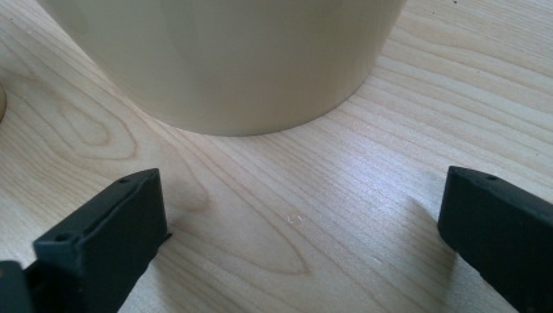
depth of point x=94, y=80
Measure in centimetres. 12.4 cm
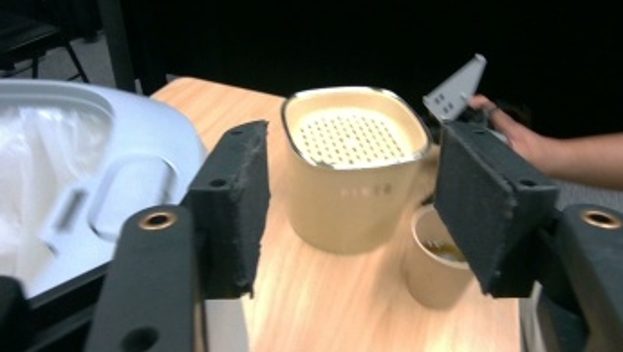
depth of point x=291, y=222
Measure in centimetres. 45.6 cm
